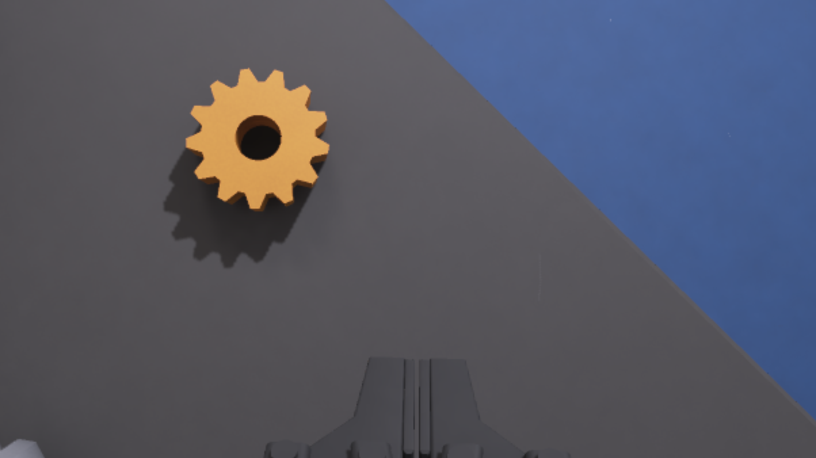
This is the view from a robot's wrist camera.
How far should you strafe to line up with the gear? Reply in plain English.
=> The left/right displacement of the gear relative to the tool tip is 0.047 m to the left.
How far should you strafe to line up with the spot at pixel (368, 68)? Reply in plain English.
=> The left/right displacement of the spot at pixel (368, 68) relative to the tool tip is 0.016 m to the left.
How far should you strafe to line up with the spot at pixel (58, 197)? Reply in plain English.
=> The left/right displacement of the spot at pixel (58, 197) relative to the tool tip is 0.102 m to the left.
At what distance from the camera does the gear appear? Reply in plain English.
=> The camera is separated from the gear by 0.202 m.
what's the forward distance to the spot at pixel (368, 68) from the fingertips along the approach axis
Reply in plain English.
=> The remaining forward travel before the fingers are even with the spot at pixel (368, 68) is 0.098 m.
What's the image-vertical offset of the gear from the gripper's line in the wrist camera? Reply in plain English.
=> Aligning the fingers with the gear, as seen in the wrist camera, takes a vertical move of 0.025 m up.
